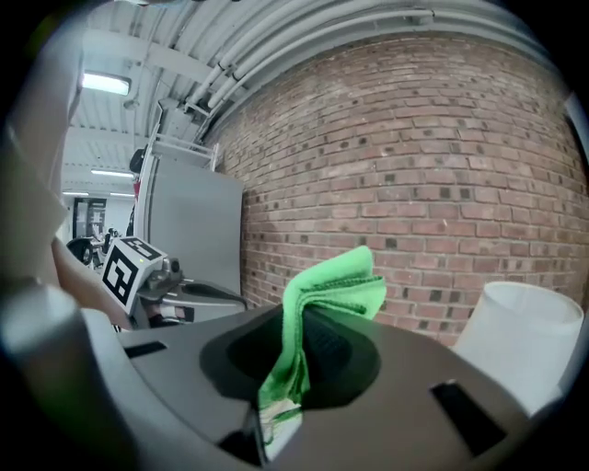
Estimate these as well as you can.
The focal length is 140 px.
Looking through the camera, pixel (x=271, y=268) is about 77.5 cm away.
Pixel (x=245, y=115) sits 101.5 cm from the camera.
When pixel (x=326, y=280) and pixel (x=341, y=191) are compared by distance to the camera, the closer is pixel (x=326, y=280).
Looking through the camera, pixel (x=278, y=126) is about 76.0 cm away.
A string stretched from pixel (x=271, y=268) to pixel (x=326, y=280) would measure 70.7 cm.
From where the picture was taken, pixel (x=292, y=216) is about 69.3 cm away.
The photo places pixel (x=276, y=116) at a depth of 77.4 cm.
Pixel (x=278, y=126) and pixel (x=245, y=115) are 61.1 cm apart.
